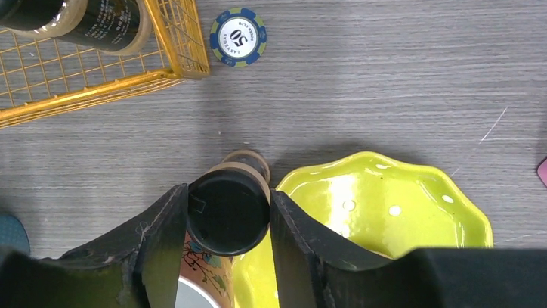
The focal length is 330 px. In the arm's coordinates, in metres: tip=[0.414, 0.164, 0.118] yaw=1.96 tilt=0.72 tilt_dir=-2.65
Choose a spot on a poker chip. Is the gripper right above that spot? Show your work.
Poker chip: pixel (238, 37)
Going straight down, the gripper lands at: (227, 196)
Gap right in the image ≈ -0.003 m
Gap up in the image ≈ 0.087 m
Image right, in the arm's axes = (cos(yaw), sin(yaw)) = (cos(1.96), sin(1.96)) = (-0.379, 0.925)
Image up, in the arm's axes = (-sin(yaw), cos(yaw)) = (-0.925, -0.379)
Move = gap right × image right + gap up × image up = -0.003 × (-0.379, 0.925) + 0.087 × (-0.925, -0.379) = (-0.079, -0.036) m
New position = tip + move = (0.414, 0.164) + (-0.079, -0.036) = (0.335, 0.128) m
Length of the move = √((-0.079)² + (-0.036)²) = 0.087 m
Lined up (within 0.02 m)? 0.087 ≥ 0.02, so no
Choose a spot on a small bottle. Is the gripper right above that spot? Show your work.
Small bottle: pixel (227, 222)
Going straight down, the gripper lands at: (227, 196)
Gap right in the image ≈ 0.000 m
Gap up in the image ≈ -0.013 m
Image right, in the arm's axes = (cos(yaw), sin(yaw)) = (cos(1.96), sin(1.96)) = (-0.379, 0.925)
Image up, in the arm's axes = (-sin(yaw), cos(yaw)) = (-0.925, -0.379)
Move = gap right × image right + gap up × image up = 0.000 × (-0.379, 0.925) + (-0.013) × (-0.925, -0.379) = (0.012, 0.005) m
New position = tip + move = (0.414, 0.164) + (0.012, 0.005) = (0.426, 0.169) m
Length of the move = √(0.012² + 0.005²) = 0.013 m
Lined up (within 0.02 m)? 0.013 < 0.02, so yes
